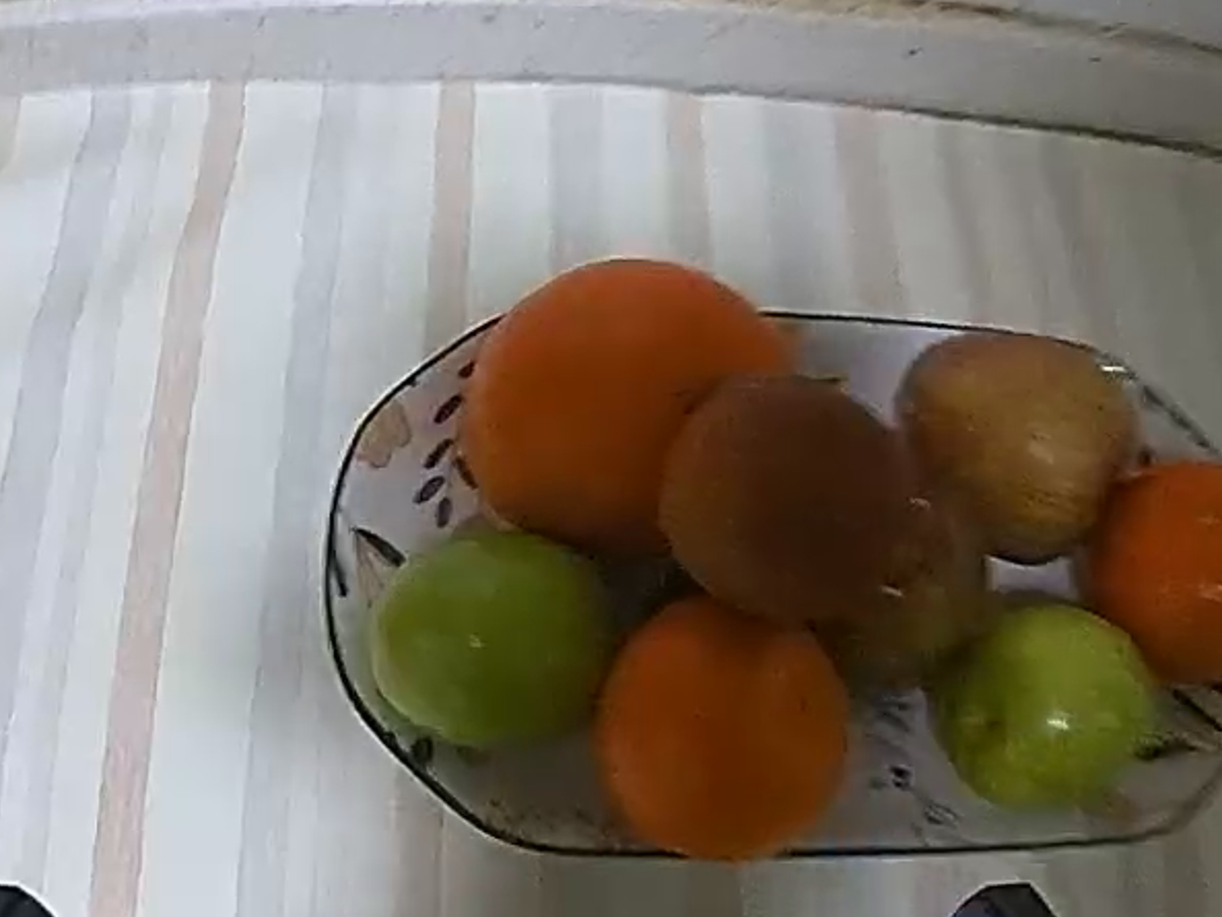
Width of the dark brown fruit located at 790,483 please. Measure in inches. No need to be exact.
roughly 2 inches
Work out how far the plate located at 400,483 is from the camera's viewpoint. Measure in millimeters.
roughly 351 millimeters
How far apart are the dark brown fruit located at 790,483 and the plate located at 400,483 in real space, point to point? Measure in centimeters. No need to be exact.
roughly 13 centimeters
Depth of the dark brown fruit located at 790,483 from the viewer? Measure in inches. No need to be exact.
roughly 10 inches
